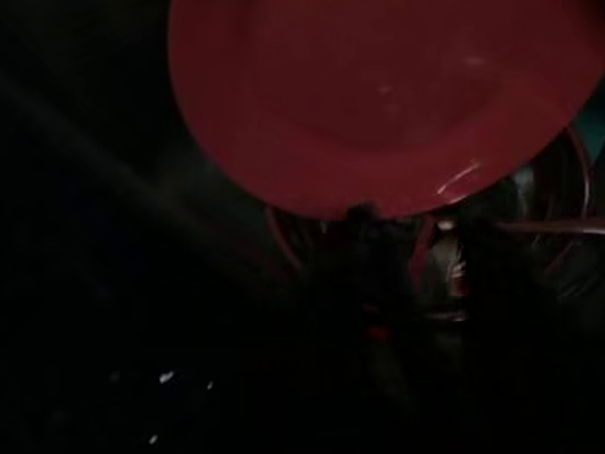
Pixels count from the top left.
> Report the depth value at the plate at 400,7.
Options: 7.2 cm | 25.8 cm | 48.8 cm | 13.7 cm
25.8 cm
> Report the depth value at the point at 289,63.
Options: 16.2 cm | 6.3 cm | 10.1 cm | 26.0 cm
26.0 cm
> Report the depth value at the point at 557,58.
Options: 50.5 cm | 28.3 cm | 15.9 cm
28.3 cm
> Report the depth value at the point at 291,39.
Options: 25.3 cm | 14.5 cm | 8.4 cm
25.3 cm
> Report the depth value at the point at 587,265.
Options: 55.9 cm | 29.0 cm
29.0 cm
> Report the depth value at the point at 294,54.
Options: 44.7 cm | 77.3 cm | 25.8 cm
25.8 cm
